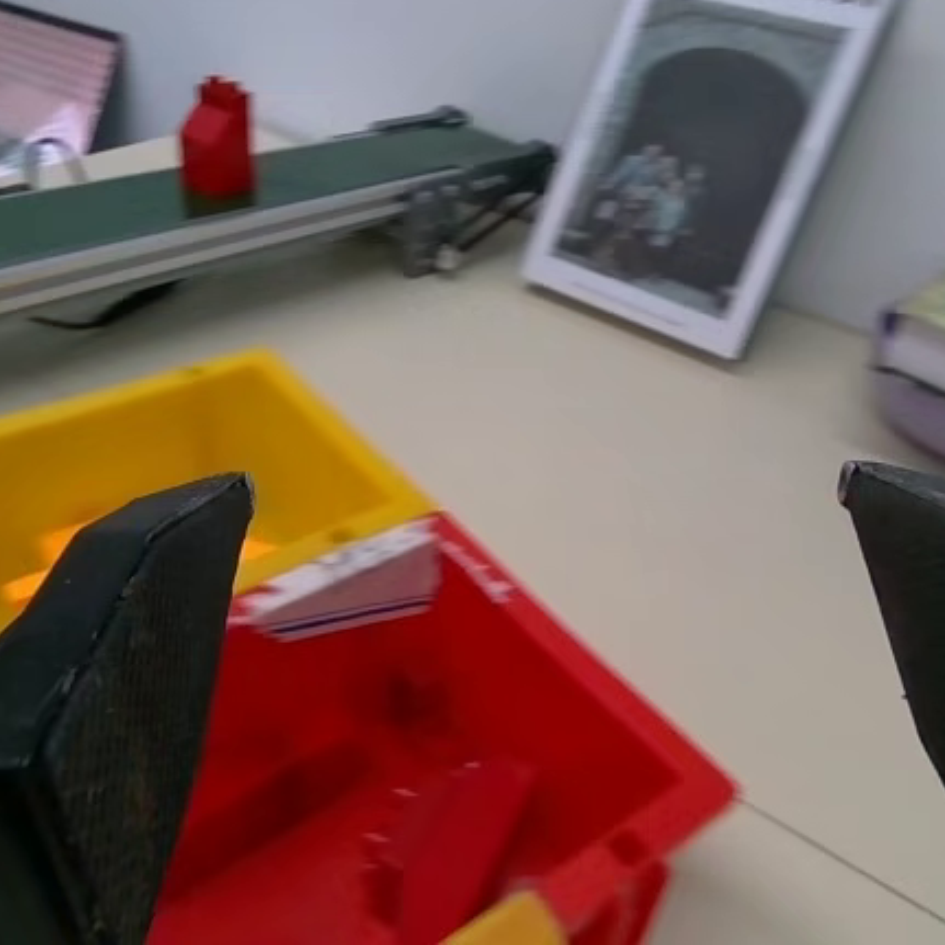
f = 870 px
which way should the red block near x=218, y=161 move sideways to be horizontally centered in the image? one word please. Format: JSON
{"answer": "right"}
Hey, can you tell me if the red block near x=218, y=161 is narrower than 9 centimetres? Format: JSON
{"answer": true}
